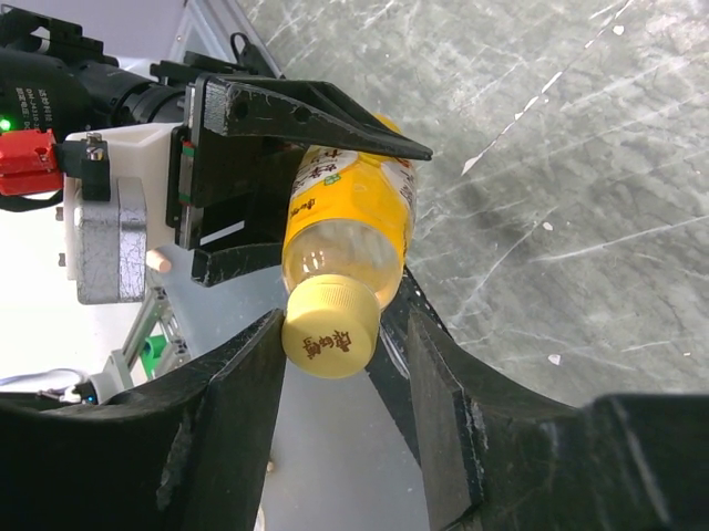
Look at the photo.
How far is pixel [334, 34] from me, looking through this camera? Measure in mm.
Pixel [334, 34] sits about 479 mm away.
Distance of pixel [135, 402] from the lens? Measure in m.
Pixel [135, 402] sits about 0.071 m away.
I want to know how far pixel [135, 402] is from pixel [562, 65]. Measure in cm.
They're about 35.8 cm apart.
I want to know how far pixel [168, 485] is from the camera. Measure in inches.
I'd say 2.5 in.
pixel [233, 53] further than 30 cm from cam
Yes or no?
Yes.
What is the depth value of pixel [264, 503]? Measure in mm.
Around 669 mm.
